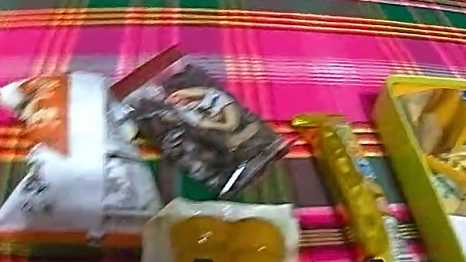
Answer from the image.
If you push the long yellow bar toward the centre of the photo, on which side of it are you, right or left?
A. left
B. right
B
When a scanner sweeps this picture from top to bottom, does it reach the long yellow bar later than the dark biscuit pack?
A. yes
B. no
A
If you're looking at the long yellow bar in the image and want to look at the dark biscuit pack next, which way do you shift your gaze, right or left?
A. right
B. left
B
